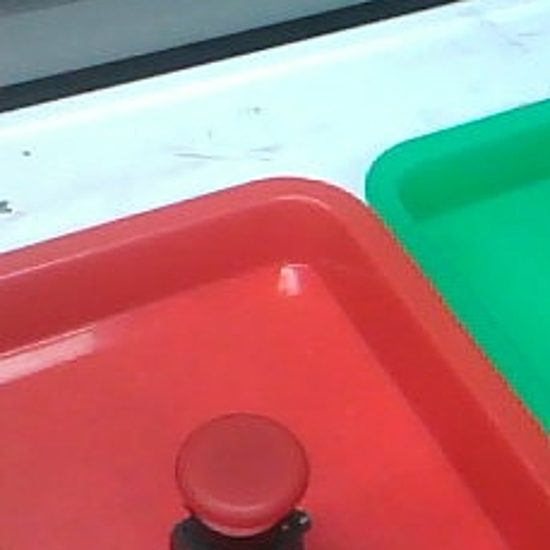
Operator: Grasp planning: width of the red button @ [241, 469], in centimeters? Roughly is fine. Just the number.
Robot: 4
